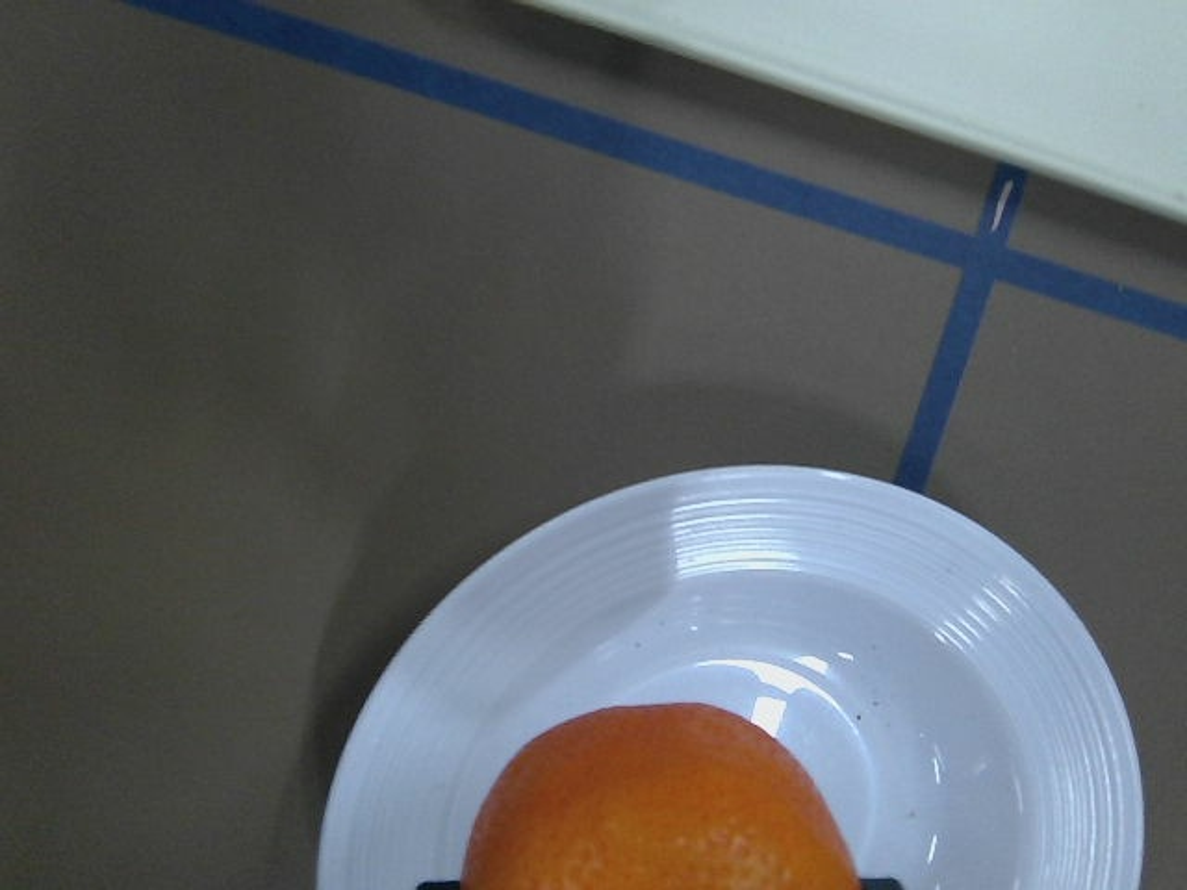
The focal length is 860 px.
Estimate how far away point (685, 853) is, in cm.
13.5
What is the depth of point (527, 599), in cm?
21.8
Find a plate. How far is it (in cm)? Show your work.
Position in the image: (822, 603)
Edge pixels: (381, 678), (1111, 678)
Size in pixels = 1111 - 381 = 730 px
True size: about 19.3 cm
Distance from the camera = focal length * true size / size in pixels = 860 * 19.3 / 730 = 22.7 cm
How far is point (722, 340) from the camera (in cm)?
24.9
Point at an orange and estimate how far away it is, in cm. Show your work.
Position in the image: (650, 796)
Edge pixels: (488, 796), (820, 796)
Size in pixels = 820 - 488 = 332 px
True size: about 6.0 cm
Distance from the camera = focal length * true size / size in pixels = 860 * 6.0 / 332 = 15.5 cm
